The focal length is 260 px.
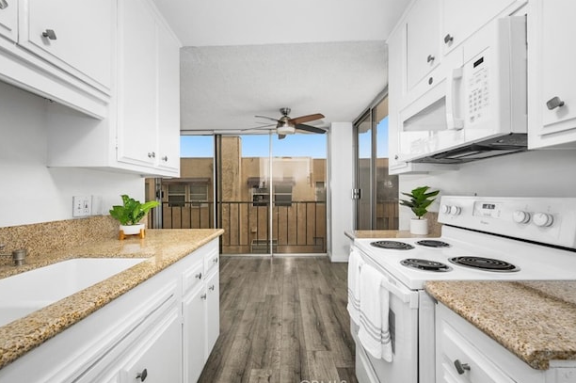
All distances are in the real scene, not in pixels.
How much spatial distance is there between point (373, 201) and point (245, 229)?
8.85 ft

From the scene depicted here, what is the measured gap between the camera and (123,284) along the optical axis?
31.9 inches

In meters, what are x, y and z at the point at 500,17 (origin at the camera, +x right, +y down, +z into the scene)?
(0.78, -0.64, 0.98)

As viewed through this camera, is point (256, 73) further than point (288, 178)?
No

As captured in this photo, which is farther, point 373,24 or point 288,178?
point 288,178

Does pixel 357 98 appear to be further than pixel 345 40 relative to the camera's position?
Yes

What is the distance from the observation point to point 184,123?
4.60m

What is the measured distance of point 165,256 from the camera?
119 centimetres

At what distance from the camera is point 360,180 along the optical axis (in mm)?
4496

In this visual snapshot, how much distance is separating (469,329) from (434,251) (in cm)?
71

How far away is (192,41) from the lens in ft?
6.76

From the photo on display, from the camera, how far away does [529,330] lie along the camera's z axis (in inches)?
22.1

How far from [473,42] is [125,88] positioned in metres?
1.68

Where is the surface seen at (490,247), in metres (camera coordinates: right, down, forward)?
(0.97, 0.27, 1.27)

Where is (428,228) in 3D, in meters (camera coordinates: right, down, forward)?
(1.06, 0.28, 1.97)

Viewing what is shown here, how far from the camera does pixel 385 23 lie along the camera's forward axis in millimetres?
1868

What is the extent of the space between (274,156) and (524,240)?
425 centimetres

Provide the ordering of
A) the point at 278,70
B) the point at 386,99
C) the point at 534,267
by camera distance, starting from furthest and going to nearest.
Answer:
the point at 386,99, the point at 278,70, the point at 534,267

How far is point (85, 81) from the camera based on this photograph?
1122 mm

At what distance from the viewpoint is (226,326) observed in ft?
7.55

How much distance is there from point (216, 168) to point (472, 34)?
14.9 ft

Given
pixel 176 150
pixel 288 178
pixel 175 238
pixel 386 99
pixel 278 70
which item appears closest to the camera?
pixel 175 238

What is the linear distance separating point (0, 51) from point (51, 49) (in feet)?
0.58
